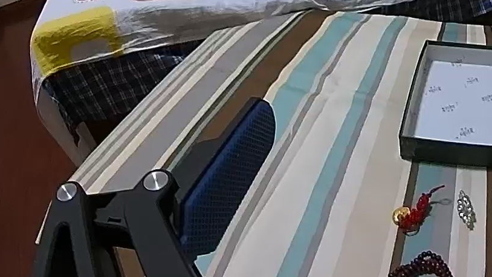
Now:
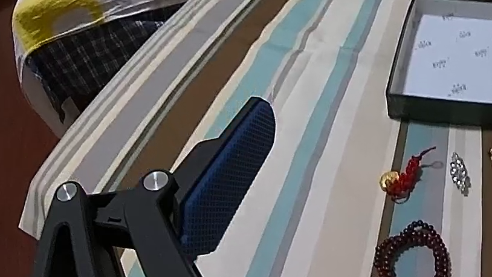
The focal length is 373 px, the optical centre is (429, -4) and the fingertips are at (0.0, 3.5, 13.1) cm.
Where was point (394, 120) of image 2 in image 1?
[405, 160]
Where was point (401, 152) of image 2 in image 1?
[412, 189]
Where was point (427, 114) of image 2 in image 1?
[437, 156]
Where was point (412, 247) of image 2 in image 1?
[422, 274]
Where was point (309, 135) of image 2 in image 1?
[326, 173]
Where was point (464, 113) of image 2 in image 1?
[471, 155]
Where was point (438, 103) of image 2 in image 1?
[447, 145]
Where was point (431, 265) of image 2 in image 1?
out of view
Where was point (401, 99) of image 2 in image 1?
[412, 141]
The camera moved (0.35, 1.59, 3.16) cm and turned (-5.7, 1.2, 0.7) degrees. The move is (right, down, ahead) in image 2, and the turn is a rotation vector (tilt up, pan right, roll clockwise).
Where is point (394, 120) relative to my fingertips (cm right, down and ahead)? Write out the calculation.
Same point in image 1: (405, 160)
Lens distortion: too large to triangulate
Estimated depth ≈ 36.6 cm
Right of the camera ≈ -3.6 cm
Down from the camera ≈ 12.6 cm
Offset = (right, down, depth) − fingertips = (-3.6, 12.6, 36.6) − (0.0, 3.5, 13.1) = (-3.6, 9.1, 23.5) cm
Between the fingers? no
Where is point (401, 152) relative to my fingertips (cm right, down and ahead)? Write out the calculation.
Same point in image 1: (412, 189)
Lens distortion: too large to triangulate
Estimated depth ≈ 33.1 cm
Right of the camera ≈ -2.6 cm
Down from the camera ≈ 14.7 cm
Offset = (right, down, depth) − fingertips = (-2.6, 14.7, 33.1) − (0.0, 3.5, 13.1) = (-2.6, 11.2, 20.0) cm
Between the fingers? no
